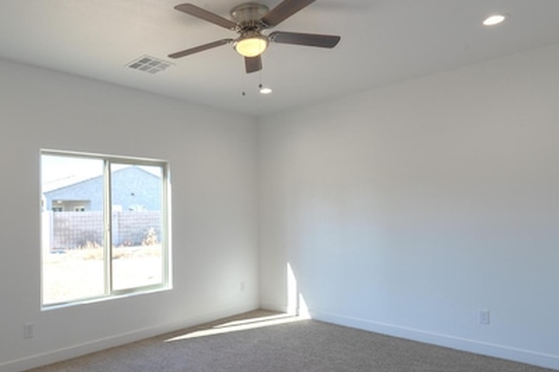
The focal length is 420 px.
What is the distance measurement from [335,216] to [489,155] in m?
1.75

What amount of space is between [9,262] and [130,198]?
1.48 m

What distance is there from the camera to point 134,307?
4372 millimetres

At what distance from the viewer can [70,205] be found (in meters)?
3.99

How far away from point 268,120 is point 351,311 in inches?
110

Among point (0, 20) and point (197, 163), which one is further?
point (197, 163)

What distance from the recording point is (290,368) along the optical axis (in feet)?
12.2

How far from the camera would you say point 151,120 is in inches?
185

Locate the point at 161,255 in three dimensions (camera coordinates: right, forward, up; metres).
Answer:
(-1.43, 4.84, -0.84)

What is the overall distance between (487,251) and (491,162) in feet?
2.80

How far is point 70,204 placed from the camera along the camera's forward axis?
4.00 m

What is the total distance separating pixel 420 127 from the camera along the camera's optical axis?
479 centimetres

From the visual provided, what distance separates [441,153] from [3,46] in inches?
167

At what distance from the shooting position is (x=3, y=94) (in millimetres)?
3420

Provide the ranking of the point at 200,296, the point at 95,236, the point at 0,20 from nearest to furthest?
the point at 0,20, the point at 95,236, the point at 200,296

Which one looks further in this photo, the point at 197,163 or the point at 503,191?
the point at 197,163

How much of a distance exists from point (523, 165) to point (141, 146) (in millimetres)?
3752

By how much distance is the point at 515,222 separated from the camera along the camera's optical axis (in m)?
4.24

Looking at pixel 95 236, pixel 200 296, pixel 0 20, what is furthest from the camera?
pixel 200 296

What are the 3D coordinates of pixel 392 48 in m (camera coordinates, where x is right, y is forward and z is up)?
(0.93, 3.88, 1.18)

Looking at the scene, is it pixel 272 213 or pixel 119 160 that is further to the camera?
pixel 272 213

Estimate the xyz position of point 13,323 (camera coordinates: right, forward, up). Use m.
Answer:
(-2.37, 3.36, -1.23)

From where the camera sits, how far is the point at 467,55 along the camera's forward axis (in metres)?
4.21
